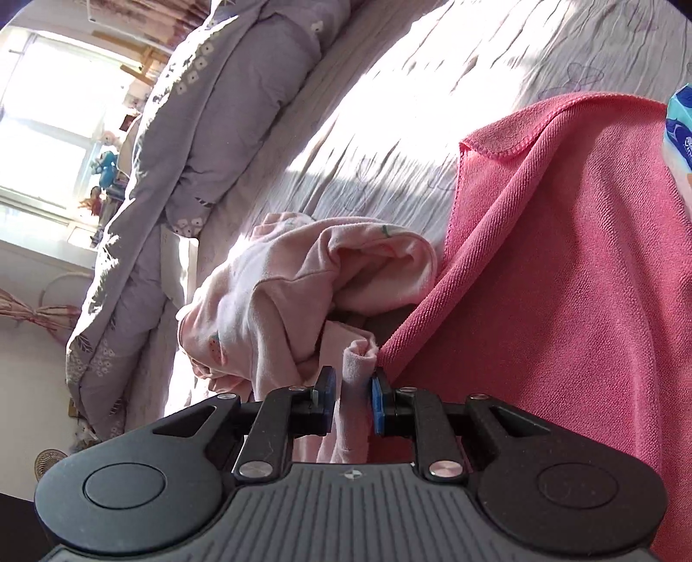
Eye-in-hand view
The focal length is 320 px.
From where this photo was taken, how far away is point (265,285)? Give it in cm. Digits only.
19.8

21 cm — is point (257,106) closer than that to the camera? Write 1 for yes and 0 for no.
0

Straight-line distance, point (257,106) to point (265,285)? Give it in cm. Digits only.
41.1

